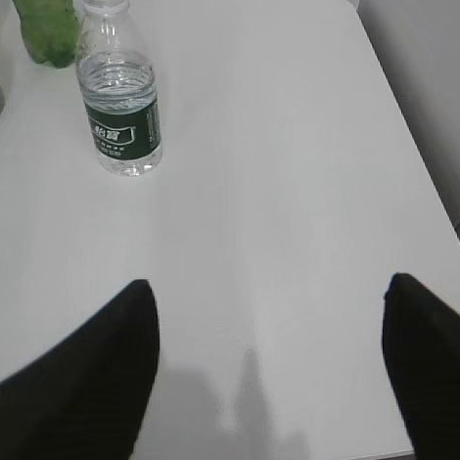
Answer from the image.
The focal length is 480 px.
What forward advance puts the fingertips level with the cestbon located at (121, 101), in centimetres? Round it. Something like 30 centimetres.
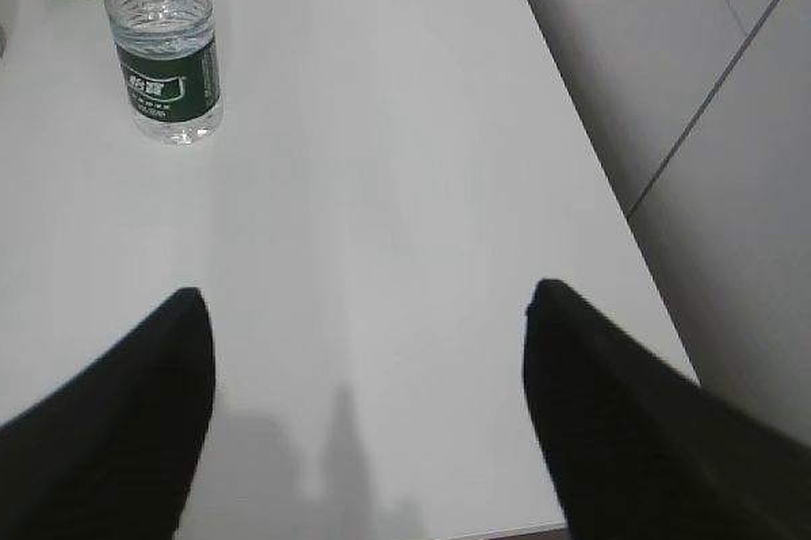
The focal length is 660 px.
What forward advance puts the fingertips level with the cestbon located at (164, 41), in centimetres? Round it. Something like 30 centimetres.
